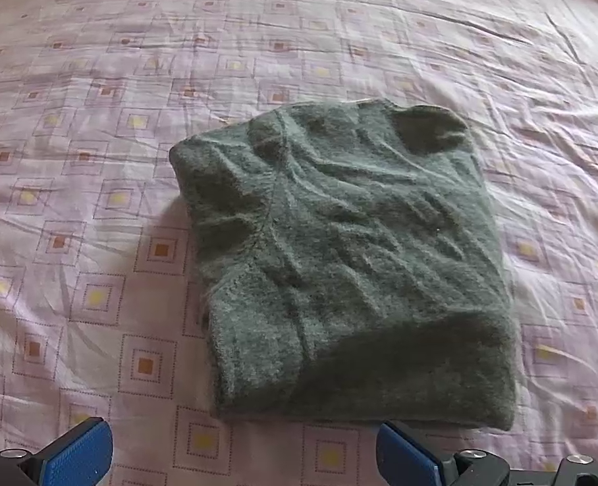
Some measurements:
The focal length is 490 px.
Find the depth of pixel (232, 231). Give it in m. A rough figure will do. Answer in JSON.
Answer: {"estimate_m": 0.30}
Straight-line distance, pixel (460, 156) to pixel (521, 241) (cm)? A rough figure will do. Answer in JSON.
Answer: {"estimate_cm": 8}
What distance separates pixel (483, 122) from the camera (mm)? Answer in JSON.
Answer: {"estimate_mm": 436}
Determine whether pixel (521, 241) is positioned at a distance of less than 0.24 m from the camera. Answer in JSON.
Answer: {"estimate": false}
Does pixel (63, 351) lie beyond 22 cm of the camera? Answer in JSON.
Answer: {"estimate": true}
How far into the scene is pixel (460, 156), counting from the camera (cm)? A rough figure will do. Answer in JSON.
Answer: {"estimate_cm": 38}
